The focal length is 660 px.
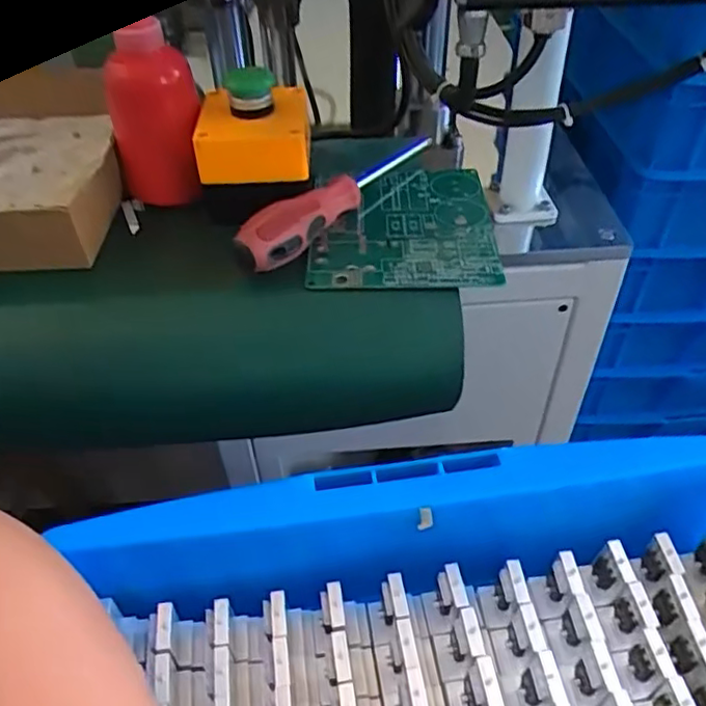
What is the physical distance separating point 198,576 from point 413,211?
0.907 ft

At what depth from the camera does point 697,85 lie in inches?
27.10

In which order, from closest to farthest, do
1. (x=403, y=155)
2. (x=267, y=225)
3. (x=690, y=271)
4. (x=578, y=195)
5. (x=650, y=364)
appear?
(x=267, y=225), (x=403, y=155), (x=578, y=195), (x=690, y=271), (x=650, y=364)

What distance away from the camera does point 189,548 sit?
357mm

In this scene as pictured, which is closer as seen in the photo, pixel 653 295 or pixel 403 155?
pixel 403 155

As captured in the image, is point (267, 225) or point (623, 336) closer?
point (267, 225)

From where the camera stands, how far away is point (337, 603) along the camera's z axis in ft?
1.185

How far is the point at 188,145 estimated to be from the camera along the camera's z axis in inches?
16.45

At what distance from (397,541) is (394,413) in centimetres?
9.3

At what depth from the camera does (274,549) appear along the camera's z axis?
366 millimetres

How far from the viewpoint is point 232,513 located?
0.359 metres

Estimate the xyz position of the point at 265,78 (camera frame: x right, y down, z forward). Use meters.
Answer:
(-0.056, -0.176, 0.421)

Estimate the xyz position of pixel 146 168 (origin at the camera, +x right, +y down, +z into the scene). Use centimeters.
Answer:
(-14.1, -12.6, 45.1)

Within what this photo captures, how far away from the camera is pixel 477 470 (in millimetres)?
374

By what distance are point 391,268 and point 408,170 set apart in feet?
0.444

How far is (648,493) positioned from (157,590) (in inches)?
11.24

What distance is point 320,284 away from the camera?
0.403 meters

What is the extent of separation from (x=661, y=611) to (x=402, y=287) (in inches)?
9.40

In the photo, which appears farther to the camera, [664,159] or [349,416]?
[664,159]

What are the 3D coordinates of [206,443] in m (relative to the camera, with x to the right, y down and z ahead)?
(-0.097, 0.060, 0.435)

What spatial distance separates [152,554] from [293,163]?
253 millimetres

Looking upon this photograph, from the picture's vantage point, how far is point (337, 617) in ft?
1.168

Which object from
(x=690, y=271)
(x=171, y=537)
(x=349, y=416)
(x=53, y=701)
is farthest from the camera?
(x=690, y=271)
